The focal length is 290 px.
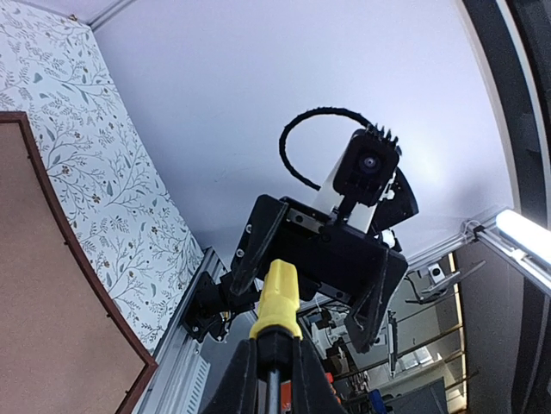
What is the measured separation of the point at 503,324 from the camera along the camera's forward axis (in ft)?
9.04

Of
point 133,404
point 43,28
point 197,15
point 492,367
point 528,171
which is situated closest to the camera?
point 133,404

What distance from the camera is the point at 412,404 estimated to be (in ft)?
8.87

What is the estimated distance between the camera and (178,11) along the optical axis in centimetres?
62.2

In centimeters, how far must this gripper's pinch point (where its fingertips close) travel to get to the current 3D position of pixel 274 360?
1.8

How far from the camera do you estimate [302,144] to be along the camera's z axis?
27.95 inches

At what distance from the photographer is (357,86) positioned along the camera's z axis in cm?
66.7

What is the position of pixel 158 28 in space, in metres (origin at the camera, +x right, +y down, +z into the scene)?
(-0.297, -0.453, 0.635)

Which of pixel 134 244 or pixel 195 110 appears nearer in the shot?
pixel 134 244

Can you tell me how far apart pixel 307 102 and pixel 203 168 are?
1.019 ft

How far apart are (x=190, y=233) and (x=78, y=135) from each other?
1.243ft

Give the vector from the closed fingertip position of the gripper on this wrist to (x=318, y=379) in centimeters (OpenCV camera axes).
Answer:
(1.2, -0.5, -2.5)

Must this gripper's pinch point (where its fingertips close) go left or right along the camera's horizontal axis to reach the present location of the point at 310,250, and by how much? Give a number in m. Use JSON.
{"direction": "right", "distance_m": 0.030}

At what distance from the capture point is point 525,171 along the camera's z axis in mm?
1967

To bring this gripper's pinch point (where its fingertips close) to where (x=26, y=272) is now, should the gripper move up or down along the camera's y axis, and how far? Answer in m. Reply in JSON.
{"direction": "down", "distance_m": 0.029}

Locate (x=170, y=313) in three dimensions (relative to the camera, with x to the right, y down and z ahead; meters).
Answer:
(-0.192, 0.208, 0.505)

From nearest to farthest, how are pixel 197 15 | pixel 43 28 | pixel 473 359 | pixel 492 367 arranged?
pixel 43 28, pixel 197 15, pixel 492 367, pixel 473 359

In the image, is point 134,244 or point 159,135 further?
point 159,135

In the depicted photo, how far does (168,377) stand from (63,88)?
0.55 metres

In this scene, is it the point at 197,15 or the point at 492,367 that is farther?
the point at 492,367

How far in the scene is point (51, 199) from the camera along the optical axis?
1.070ft

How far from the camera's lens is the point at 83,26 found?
1.801 ft

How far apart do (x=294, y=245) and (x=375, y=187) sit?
80mm

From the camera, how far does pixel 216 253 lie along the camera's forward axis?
2.641ft

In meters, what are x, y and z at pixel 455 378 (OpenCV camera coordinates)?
(3.395, 3.243, 4.049)

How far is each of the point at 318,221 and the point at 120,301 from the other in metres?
0.35

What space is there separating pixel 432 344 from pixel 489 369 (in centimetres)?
121.4
